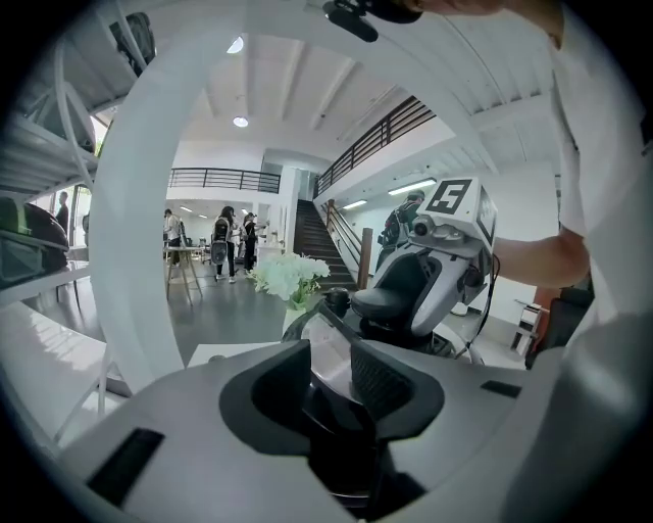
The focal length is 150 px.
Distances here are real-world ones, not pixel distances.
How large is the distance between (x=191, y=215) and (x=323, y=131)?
6.115m

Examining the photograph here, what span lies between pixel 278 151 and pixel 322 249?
461.9 cm

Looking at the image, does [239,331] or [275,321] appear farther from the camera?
[275,321]

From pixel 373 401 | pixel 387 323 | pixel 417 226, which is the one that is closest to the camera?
pixel 373 401

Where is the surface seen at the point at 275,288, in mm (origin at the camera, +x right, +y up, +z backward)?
(-106, -48, -292)

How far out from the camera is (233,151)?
14.541 feet

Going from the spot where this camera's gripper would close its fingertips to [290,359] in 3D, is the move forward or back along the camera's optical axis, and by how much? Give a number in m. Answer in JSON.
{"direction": "back", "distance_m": 0.027}

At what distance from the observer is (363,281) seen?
121.70 inches

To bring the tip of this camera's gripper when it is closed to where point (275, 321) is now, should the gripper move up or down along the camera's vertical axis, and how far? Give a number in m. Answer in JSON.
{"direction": "down", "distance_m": 0.638}

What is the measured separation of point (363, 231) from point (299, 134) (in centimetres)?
519.4

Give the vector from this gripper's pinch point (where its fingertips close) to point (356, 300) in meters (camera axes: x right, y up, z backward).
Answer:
(0.019, 0.016, -0.042)

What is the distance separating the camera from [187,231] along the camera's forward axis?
445.7cm

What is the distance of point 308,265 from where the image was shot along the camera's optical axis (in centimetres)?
34.8

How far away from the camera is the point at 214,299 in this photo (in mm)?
2037

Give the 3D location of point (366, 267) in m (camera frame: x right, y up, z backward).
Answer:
(0.735, -0.065, -3.046)

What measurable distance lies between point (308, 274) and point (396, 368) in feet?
0.945

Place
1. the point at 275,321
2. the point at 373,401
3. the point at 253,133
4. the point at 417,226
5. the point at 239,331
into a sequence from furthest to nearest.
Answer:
1. the point at 253,133
2. the point at 275,321
3. the point at 239,331
4. the point at 417,226
5. the point at 373,401

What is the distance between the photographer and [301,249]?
2.472 metres

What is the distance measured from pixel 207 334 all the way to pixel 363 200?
463.7 cm

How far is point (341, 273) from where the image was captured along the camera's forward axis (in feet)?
10.838

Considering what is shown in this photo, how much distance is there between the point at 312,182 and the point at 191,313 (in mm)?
6020

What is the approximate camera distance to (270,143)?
4795 millimetres

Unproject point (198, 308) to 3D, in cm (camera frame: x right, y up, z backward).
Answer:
(-183.3, -62.9, -173.0)

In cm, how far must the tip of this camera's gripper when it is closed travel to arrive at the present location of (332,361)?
3.1

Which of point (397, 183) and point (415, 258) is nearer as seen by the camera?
point (415, 258)

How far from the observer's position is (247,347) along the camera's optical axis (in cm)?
47.5
